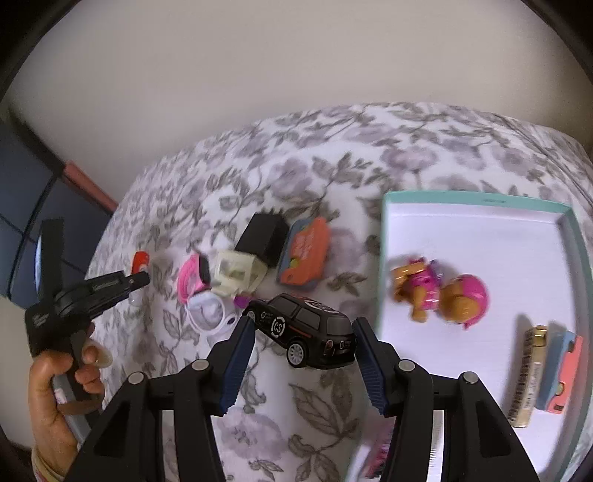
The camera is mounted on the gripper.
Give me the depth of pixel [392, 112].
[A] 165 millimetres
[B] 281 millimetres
B
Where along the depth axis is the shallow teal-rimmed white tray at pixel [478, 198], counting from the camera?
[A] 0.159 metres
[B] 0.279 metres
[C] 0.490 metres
A
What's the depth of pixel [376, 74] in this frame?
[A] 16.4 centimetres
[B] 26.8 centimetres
B
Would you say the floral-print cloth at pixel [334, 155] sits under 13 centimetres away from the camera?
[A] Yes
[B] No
B
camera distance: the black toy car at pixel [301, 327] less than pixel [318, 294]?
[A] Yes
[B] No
A
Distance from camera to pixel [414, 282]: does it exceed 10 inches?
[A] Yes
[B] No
B
